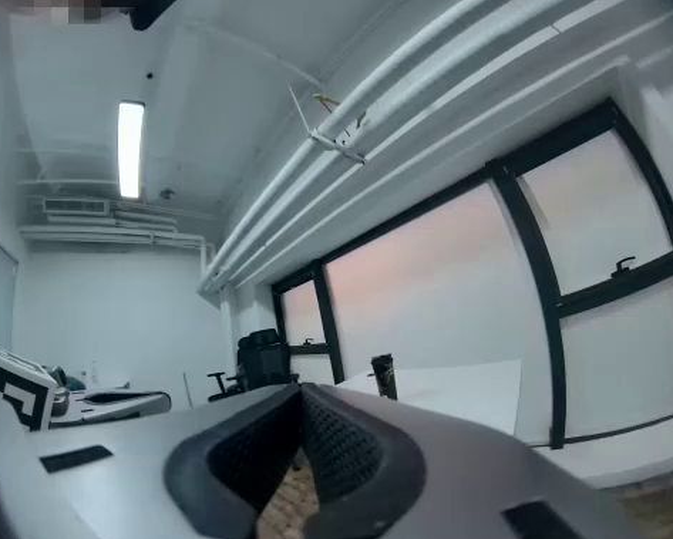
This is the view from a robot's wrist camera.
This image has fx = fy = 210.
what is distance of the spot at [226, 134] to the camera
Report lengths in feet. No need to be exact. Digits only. 6
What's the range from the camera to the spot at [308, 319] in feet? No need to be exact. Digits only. 7
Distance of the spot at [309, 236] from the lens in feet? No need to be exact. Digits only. 6
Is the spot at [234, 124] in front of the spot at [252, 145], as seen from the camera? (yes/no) Yes
